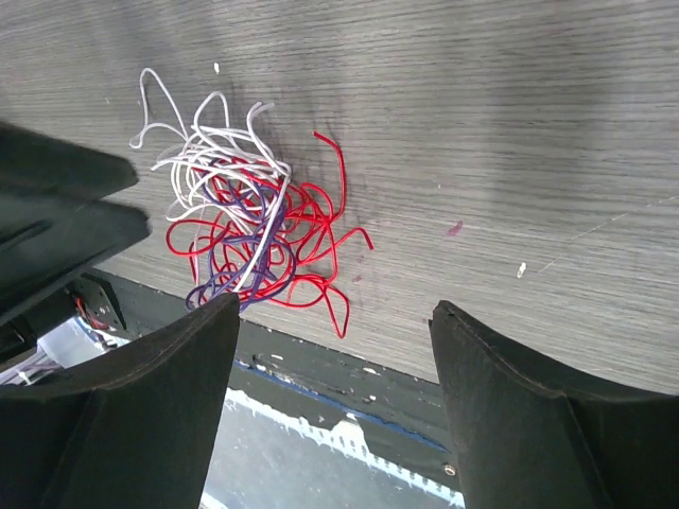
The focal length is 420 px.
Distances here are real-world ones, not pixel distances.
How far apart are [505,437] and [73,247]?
168 millimetres

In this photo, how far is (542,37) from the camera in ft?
0.462

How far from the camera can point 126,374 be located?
0.249 ft

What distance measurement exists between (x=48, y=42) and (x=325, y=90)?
226mm

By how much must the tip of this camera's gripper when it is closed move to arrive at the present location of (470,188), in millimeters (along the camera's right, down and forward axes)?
(60, -47, 33)

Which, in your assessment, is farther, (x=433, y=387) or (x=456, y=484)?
(x=456, y=484)

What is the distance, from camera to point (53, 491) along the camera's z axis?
2.30 inches

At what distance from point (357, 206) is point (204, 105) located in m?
0.108

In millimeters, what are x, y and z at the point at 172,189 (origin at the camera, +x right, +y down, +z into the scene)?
(-122, -47, 299)

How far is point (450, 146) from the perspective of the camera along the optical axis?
17.8 cm

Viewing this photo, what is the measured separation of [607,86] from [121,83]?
27.1cm

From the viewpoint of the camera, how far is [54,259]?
0.164 m

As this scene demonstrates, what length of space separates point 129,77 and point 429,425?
0.994ft

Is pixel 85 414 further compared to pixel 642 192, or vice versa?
pixel 642 192

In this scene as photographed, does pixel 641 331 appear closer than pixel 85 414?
No

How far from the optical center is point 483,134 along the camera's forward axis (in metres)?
0.168

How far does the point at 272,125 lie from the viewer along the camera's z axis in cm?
22.2

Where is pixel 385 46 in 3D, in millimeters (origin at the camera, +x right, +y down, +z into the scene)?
(18, -85, 169)

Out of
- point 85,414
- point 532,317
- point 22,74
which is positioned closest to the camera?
point 85,414

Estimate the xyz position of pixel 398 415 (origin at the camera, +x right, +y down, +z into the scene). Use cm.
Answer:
(4.1, 11.7, 30.0)

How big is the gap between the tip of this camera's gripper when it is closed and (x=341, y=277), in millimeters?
106

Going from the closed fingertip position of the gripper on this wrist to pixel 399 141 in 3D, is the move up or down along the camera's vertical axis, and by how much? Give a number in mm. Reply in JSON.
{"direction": "up", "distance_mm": 69}

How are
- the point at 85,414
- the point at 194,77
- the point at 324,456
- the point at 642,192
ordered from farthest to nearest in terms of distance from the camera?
the point at 324,456 → the point at 194,77 → the point at 642,192 → the point at 85,414

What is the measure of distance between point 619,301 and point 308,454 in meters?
0.326

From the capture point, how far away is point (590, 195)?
159 millimetres

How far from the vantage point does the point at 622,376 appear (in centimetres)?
19.2

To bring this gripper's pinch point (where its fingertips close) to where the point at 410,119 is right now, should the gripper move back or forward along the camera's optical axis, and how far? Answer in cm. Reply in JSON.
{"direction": "forward", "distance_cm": 3.1}
